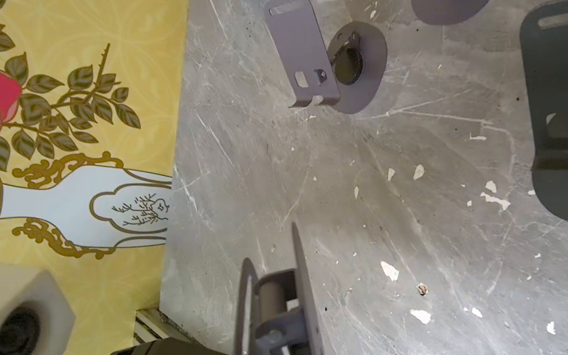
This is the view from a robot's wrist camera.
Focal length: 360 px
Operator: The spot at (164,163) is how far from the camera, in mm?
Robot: 704 millimeters
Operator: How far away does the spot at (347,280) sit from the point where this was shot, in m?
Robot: 0.351 meters
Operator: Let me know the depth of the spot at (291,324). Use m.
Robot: 0.111 meters
